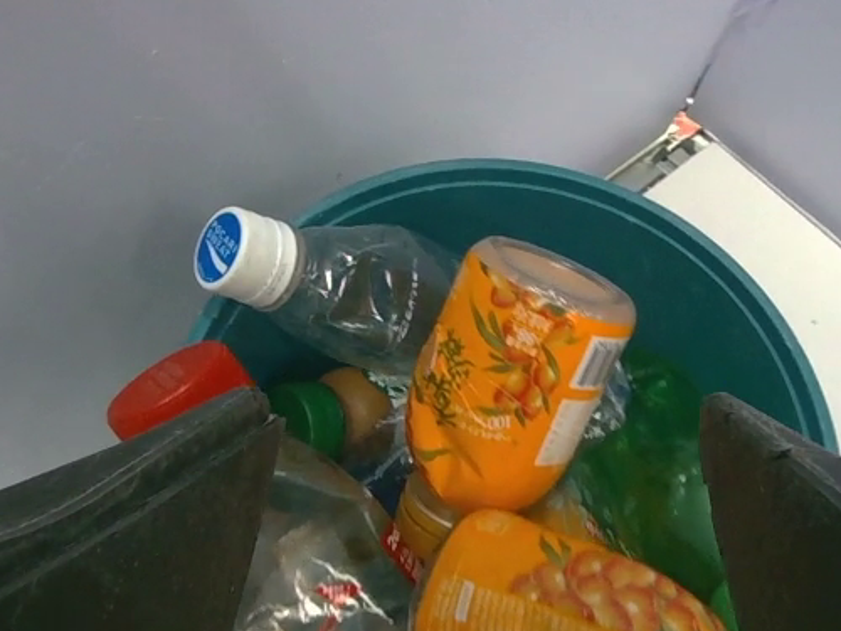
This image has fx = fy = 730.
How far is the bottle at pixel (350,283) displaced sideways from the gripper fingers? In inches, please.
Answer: left 2.1
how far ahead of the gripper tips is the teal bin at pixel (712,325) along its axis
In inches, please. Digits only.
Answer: 4.9
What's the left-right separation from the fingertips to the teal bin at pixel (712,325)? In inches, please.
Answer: right 3.7
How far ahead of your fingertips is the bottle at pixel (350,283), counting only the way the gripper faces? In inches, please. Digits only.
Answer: 3.9
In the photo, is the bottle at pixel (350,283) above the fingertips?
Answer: yes
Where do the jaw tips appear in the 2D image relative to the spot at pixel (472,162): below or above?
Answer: below
